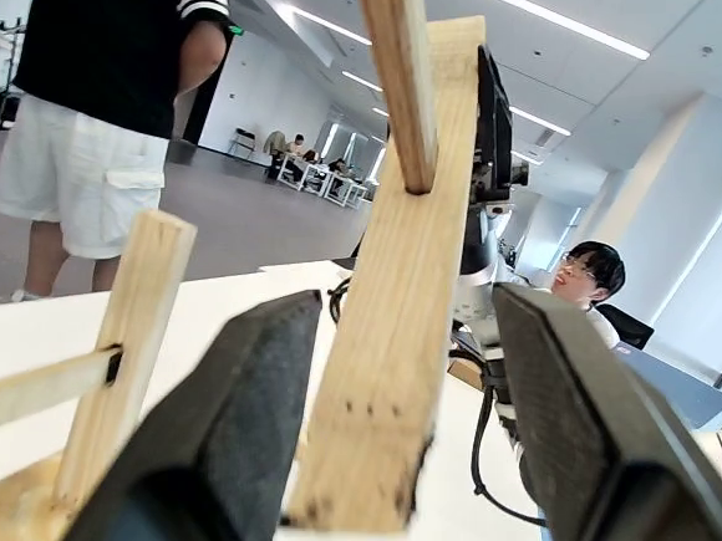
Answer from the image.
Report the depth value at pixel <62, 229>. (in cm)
104.6 centimetres.
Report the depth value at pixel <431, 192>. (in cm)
13.0 centimetres.
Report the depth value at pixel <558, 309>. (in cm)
7.1 centimetres.
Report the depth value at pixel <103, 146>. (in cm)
100.5 centimetres.
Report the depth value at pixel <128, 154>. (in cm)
103.3 centimetres.
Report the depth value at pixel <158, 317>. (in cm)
23.3 centimetres.
